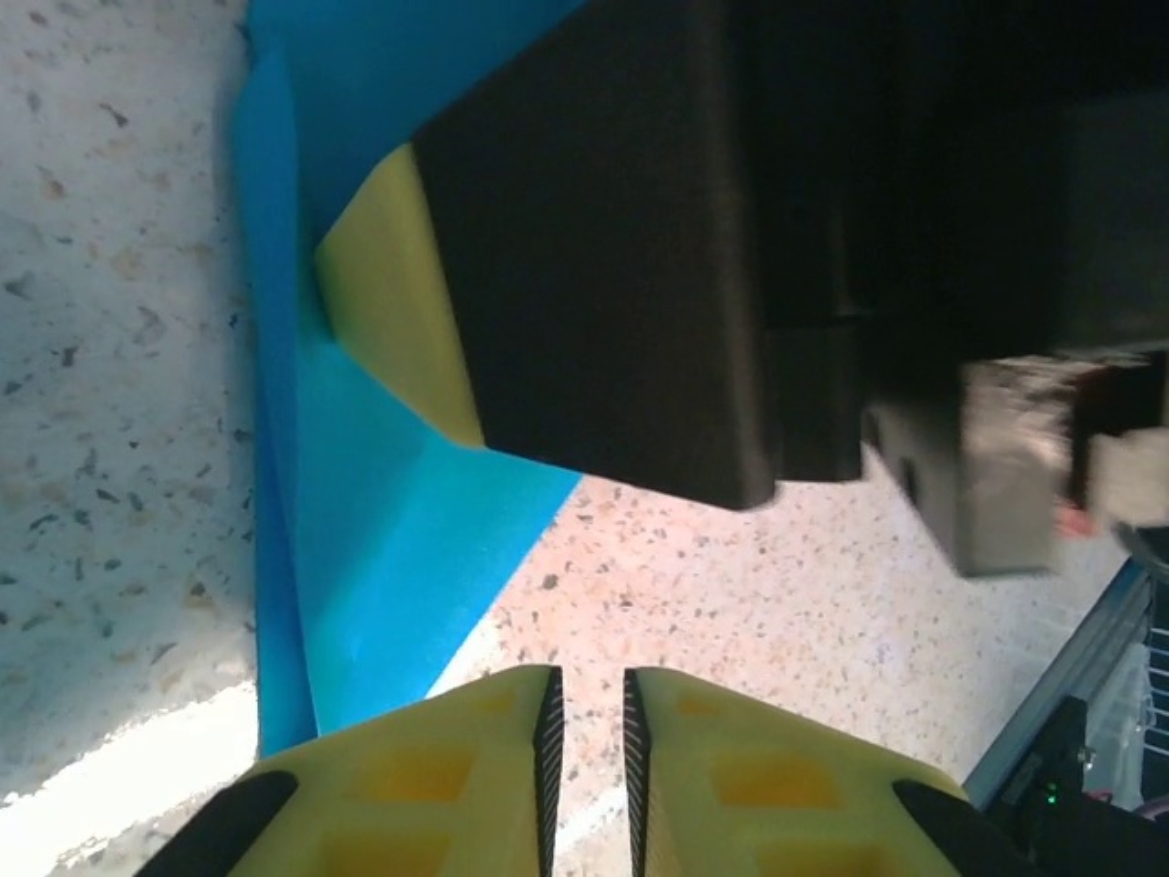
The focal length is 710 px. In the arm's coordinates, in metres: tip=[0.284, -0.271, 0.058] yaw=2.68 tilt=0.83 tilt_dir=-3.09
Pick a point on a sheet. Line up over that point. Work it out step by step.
Sheet: at (393, 550)
Where the gripper would land: (411, 608)
Offset right in the picture ≈ -0.002 m
Offset up in the picture ≈ 0.011 m
Picture right, in the arm's axes = (cos(yaw), sin(yaw)) = (cos(2.68), sin(2.68)) = (-0.895, 0.445)
Picture up, in the arm's axes = (-sin(yaw), cos(yaw)) = (-0.445, -0.895)
Move = offset right × picture right + offset up × picture up = -0.002 × (-0.895, 0.445) + 0.011 × (-0.445, -0.895) = (-0.003, -0.011) m
New position = tip + move = (0.284, -0.271) + (-0.003, -0.011) = (0.281, -0.282) m
Length of the move = √((-0.003)² + (-0.011)²) = 0.011 m
Lined up before moving (within 0.02 m)? 0.011 < 0.02, so yes
